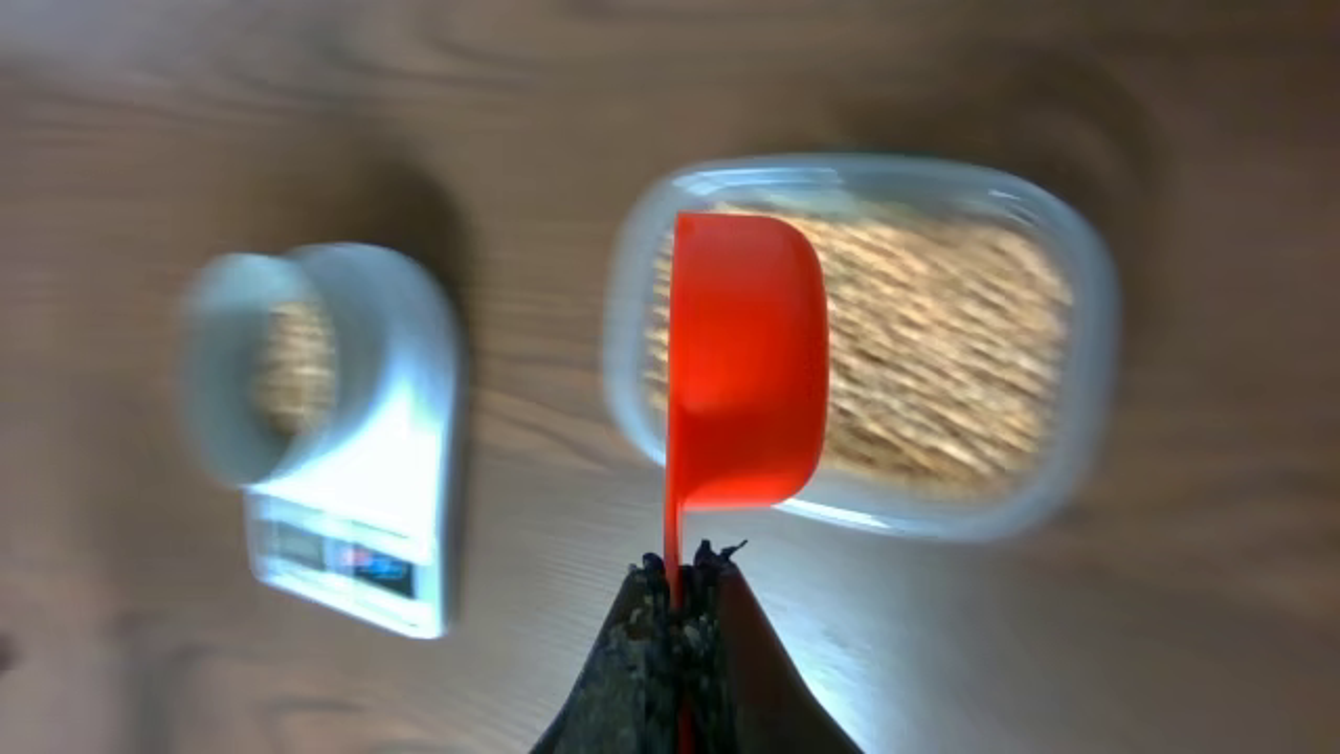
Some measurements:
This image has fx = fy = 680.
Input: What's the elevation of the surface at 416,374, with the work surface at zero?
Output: 3.4cm
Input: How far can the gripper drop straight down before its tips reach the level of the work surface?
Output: 21.6cm
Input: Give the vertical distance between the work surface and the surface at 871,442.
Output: 5.1cm
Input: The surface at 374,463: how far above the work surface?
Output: 2.7cm
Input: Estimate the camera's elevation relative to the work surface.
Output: 30.1cm
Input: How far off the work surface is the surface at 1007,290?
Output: 5.4cm
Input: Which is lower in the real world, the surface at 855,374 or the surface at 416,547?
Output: the surface at 416,547
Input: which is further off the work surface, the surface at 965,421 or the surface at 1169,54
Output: the surface at 965,421
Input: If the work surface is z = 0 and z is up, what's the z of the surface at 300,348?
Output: 5.3cm
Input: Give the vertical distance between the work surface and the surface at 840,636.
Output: 0.0cm
